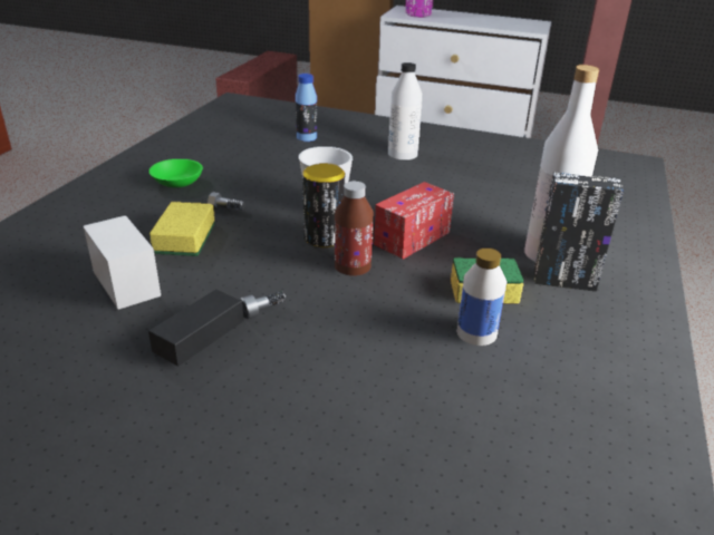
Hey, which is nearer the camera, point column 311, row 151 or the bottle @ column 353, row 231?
the bottle @ column 353, row 231

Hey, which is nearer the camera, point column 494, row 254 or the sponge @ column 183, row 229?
point column 494, row 254

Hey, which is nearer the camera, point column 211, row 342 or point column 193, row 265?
point column 211, row 342

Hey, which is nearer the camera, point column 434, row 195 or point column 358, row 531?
point column 358, row 531

